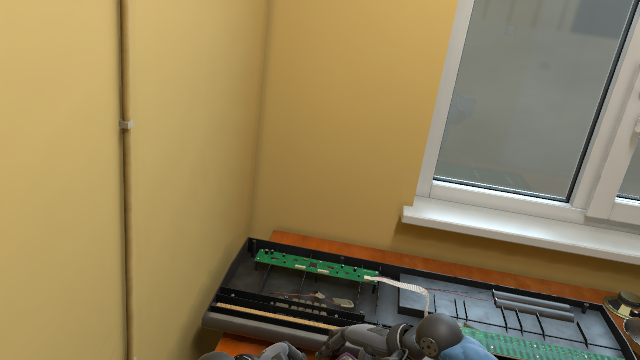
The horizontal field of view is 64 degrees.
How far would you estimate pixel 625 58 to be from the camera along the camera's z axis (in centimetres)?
135.8

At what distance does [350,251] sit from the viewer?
152.1 cm

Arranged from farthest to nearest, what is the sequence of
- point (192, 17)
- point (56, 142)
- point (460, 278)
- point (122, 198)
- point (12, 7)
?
point (460, 278)
point (192, 17)
point (122, 198)
point (56, 142)
point (12, 7)

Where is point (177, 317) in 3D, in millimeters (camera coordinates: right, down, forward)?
(-290, 280, 1048)

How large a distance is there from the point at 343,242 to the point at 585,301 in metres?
0.675

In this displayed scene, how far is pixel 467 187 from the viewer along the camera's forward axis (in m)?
1.569

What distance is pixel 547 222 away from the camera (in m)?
1.529

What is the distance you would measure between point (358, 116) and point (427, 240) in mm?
431

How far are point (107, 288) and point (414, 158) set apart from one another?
0.950m

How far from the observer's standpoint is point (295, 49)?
54.56 inches

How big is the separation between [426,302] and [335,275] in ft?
0.768

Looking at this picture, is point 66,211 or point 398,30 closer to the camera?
point 66,211

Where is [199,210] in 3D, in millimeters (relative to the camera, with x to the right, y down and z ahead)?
(-250, 63, 1070)

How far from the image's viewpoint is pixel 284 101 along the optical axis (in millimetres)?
1444

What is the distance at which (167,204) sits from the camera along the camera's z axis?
2.901 ft

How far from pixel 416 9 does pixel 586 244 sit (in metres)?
0.794

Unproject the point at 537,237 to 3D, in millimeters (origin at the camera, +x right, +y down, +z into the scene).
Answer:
(603, 159, 1428)

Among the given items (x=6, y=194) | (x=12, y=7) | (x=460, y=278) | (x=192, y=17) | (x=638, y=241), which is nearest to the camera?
(x=12, y=7)

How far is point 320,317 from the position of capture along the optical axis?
1.150 meters

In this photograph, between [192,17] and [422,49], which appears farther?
[422,49]

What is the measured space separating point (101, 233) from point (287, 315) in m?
0.585

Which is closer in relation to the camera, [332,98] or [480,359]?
[480,359]

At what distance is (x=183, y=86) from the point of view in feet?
2.832
